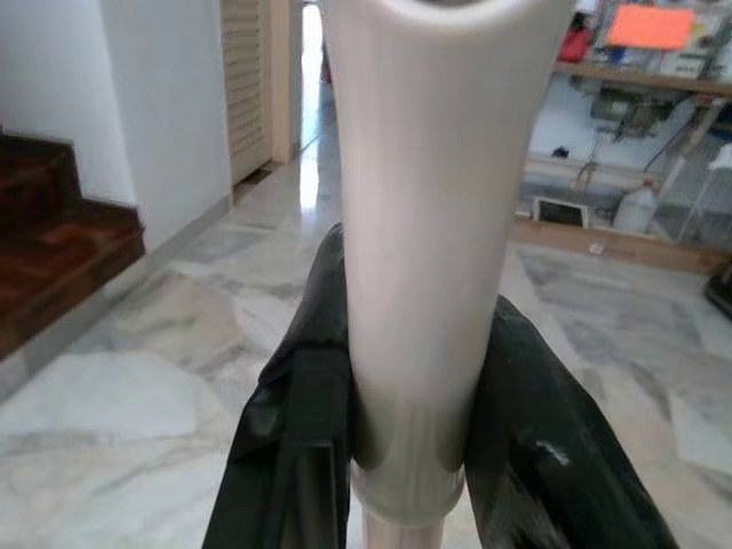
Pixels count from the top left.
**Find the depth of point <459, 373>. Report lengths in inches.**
2.6

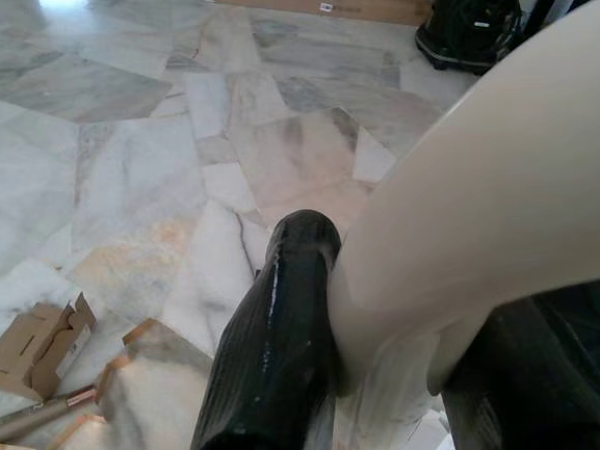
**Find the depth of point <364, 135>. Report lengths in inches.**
50.5

